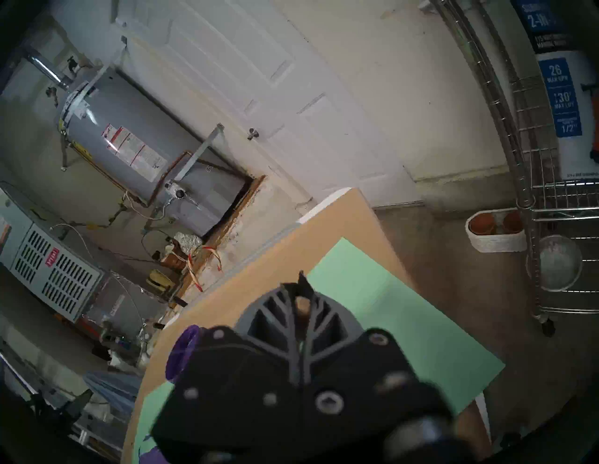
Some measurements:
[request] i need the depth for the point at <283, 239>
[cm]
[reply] 41.1 centimetres
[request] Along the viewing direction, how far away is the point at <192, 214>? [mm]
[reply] 1597 millimetres
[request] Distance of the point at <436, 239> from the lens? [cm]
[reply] 104.8 centimetres
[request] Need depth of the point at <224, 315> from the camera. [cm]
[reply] 38.7 centimetres
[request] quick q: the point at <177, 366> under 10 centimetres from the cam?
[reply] No
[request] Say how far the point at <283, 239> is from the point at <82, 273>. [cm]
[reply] 138.6 centimetres
